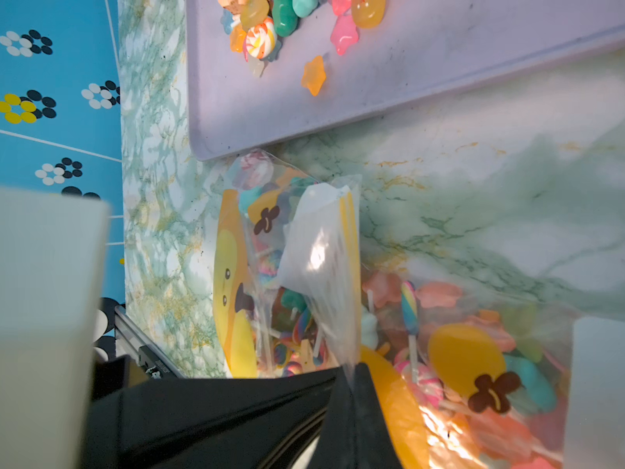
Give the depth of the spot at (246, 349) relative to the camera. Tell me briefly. That's 19.1 cm.
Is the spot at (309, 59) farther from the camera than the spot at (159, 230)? No.
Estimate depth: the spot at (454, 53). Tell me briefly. About 11.7 cm.
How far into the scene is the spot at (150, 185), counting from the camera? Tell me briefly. 44.5 cm, roughly.
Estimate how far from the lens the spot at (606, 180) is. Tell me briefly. It's 8.3 cm away.
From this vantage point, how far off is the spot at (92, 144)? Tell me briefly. Around 59.5 cm.
